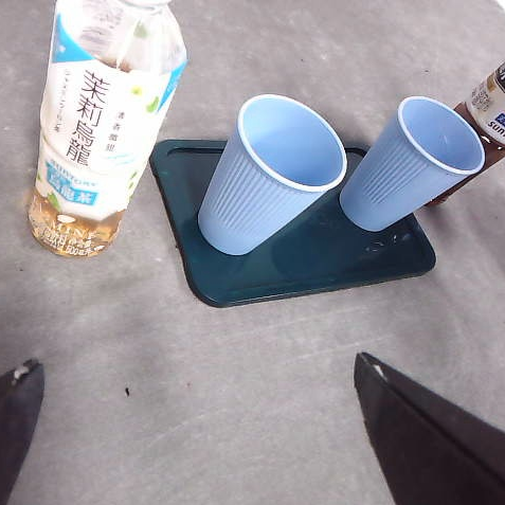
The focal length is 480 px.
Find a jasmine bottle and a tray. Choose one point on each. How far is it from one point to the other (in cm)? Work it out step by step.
Jasmine bottle: pixel (104, 118), depth: about 23.1 cm
Tray: pixel (299, 254), depth: about 42.3 cm
Gap across the image: about 14.8 cm
Depth gap = 42.3 - 23.1 = 19.2 cm
Distance = sqrt(gap across the image^2 + depth gap^2) = sqrt(14.8^2 + 19.2^2) = 24.2 cm
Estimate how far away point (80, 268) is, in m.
0.345
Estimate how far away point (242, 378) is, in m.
0.348
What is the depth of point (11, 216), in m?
0.346
